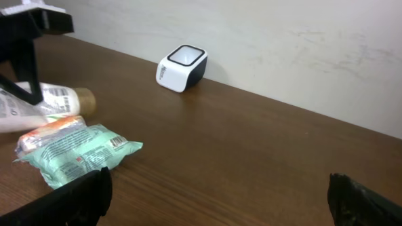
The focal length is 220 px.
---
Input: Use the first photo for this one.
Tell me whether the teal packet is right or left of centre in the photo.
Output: left
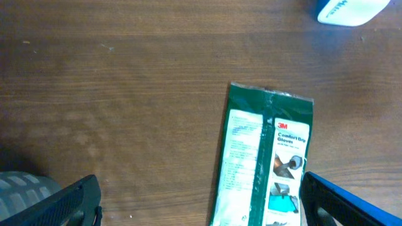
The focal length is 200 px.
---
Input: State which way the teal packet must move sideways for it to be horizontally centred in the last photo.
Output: left
